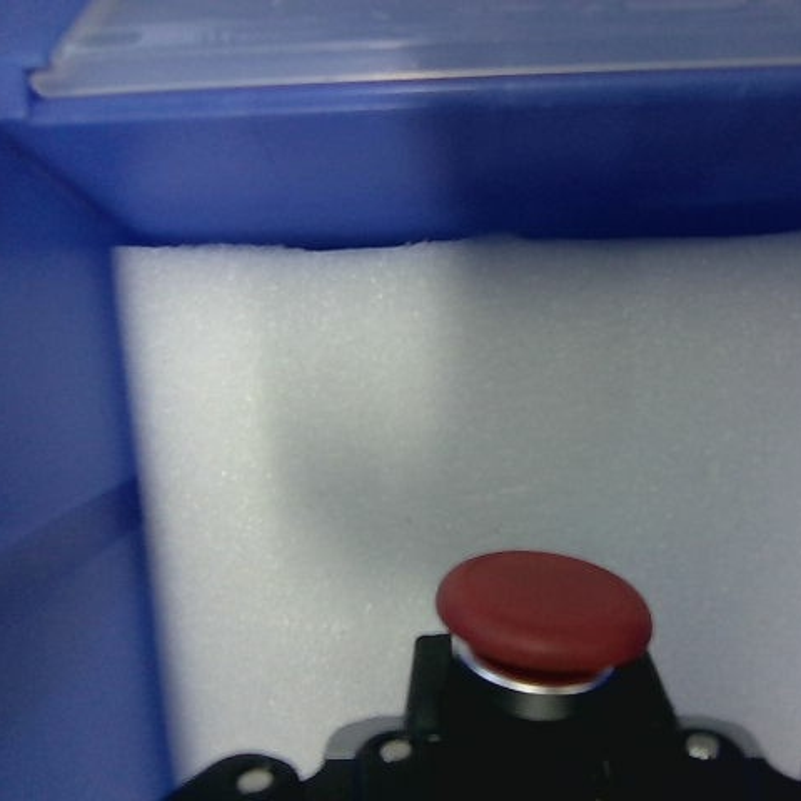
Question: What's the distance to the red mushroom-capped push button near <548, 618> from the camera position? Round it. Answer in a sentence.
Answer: Measured from the camera, the red mushroom-capped push button near <548, 618> is 12cm away.

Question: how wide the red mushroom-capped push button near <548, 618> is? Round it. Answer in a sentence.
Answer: In reality, the red mushroom-capped push button near <548, 618> is 3cm wide.

